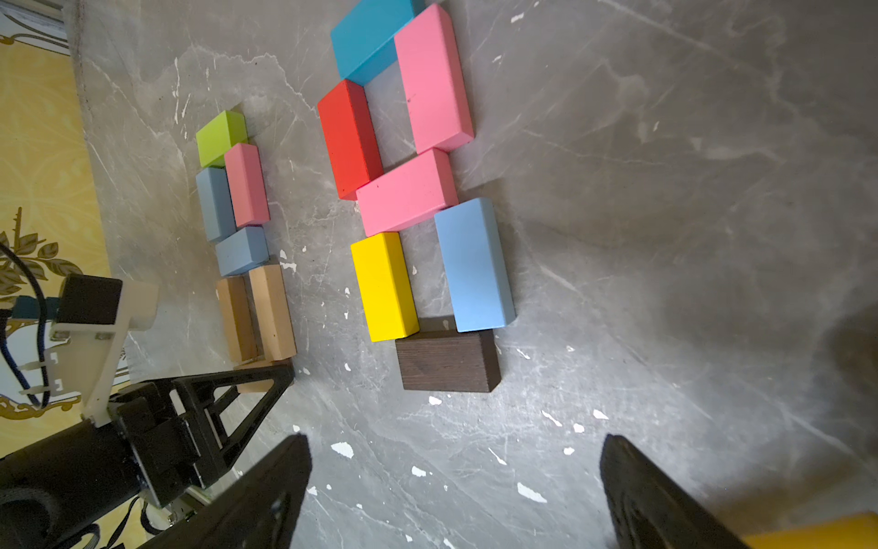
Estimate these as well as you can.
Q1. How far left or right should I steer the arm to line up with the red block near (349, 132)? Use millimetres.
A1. Left 62 millimetres.

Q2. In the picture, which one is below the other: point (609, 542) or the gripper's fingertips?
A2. Point (609, 542).

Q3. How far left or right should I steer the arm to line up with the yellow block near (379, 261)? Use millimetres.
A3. Left 42 millimetres.

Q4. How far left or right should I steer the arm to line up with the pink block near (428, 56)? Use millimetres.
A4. Left 12 millimetres.

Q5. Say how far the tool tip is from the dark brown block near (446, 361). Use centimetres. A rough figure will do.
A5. About 8 centimetres.

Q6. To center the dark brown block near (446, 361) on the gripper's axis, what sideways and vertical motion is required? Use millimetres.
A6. Left 2 millimetres; down 27 millimetres.

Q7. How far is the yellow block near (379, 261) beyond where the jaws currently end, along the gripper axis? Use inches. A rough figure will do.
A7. About 4 inches.

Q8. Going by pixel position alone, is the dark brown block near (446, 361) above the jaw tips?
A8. Yes.

